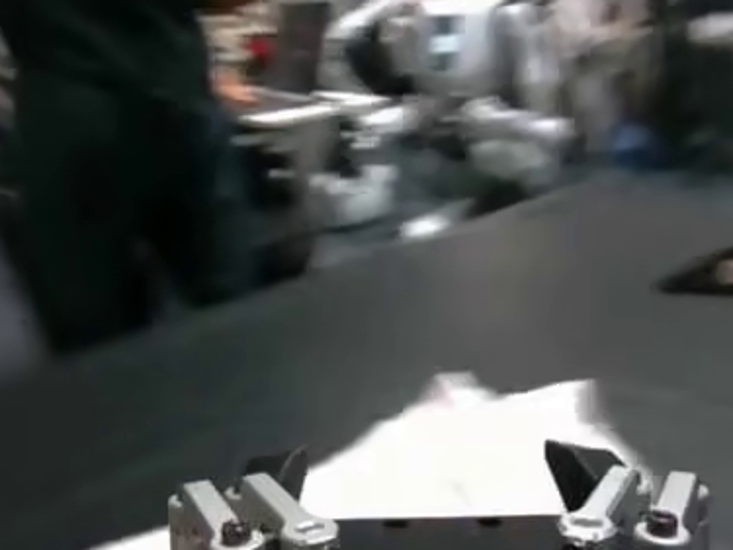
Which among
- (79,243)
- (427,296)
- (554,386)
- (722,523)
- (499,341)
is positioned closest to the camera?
(722,523)

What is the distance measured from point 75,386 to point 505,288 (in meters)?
0.39

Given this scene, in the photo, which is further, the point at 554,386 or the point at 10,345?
the point at 10,345

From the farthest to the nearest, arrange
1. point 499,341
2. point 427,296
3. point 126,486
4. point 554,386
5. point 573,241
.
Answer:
point 573,241
point 427,296
point 499,341
point 554,386
point 126,486

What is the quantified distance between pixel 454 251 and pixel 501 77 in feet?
4.65

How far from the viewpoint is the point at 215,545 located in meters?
0.15

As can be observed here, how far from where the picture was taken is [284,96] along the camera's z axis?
5.665 ft

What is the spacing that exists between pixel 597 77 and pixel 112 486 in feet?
12.87

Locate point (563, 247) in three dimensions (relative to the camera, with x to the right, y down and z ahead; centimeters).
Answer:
(21.9, -3.0, 69.9)

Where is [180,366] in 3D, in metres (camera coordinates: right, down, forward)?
(-0.153, 0.076, 0.538)

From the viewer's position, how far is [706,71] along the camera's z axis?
326.4 cm

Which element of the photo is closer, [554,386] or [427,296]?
[554,386]

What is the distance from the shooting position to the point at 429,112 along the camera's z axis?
2.15 meters

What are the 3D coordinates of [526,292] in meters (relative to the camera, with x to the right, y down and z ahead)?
(0.155, 0.017, 0.609)

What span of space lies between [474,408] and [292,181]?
1.41 m

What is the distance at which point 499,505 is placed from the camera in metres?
0.36

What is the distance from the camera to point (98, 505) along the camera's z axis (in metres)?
0.40

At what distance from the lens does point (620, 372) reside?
478mm

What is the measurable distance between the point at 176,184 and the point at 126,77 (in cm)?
19.9

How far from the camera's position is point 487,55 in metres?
1.93

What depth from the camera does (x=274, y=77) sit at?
181.2cm

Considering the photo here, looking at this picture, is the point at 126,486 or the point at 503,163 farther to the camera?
the point at 503,163

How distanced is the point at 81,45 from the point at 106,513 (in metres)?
0.77
